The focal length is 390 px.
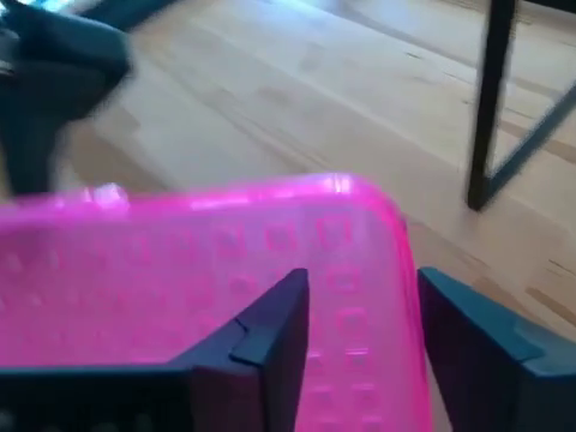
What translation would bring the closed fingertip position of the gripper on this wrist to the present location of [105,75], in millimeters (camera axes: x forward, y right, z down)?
(72, -102, -80)

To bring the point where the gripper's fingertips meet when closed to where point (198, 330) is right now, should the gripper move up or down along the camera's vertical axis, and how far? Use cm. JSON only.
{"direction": "down", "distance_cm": 1.9}

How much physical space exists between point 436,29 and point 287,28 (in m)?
0.144

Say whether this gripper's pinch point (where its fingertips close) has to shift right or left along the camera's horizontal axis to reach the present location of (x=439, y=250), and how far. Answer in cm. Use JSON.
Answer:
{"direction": "right", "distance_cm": 6.5}

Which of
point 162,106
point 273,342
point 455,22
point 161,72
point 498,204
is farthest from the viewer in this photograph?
point 161,72

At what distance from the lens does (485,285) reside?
0.198m

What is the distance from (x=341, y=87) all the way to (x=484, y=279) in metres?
0.193

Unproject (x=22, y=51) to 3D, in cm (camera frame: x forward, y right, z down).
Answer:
(17.4, -11.0, -6.9)

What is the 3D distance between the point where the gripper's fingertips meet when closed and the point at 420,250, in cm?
12.5

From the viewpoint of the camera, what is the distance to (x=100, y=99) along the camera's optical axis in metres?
0.184

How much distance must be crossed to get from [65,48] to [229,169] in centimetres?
14.0

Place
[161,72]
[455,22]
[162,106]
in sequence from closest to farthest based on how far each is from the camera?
[455,22] → [162,106] → [161,72]

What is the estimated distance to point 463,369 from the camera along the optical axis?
0.074 metres

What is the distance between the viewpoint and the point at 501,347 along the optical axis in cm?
6.0

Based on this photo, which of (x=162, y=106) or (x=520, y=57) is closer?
(x=520, y=57)

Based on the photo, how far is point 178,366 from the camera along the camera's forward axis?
37 millimetres

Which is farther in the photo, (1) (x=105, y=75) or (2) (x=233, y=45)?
(2) (x=233, y=45)

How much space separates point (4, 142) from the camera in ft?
0.607

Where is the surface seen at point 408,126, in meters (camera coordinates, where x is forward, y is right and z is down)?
(0.275, 0.087, -0.065)

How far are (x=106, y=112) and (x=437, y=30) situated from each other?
0.313 metres

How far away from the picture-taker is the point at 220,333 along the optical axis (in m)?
0.071

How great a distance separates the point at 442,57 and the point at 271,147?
0.158m

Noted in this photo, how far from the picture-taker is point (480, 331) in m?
0.066

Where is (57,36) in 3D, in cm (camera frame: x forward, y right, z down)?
(17.2, -9.5, -7.5)

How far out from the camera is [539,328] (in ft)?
0.214

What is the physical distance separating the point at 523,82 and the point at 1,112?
0.313 meters

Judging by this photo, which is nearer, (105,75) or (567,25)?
(105,75)
